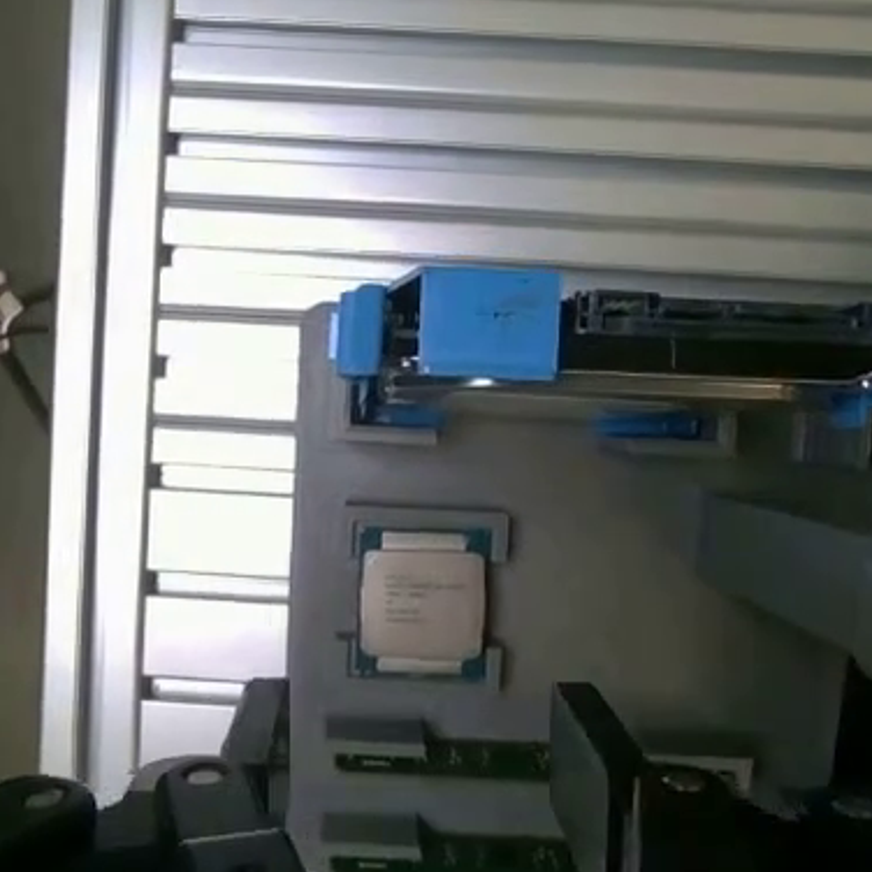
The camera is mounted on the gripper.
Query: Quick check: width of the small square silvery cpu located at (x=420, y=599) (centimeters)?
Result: About 4.3 centimeters, judging by the image.
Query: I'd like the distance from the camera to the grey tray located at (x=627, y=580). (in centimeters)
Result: Around 32.4 centimeters.
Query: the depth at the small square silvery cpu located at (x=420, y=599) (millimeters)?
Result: Roughly 313 millimeters from the viewpoint.
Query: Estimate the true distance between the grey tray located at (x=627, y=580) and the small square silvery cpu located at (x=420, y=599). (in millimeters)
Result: Straight line: 75 millimeters.
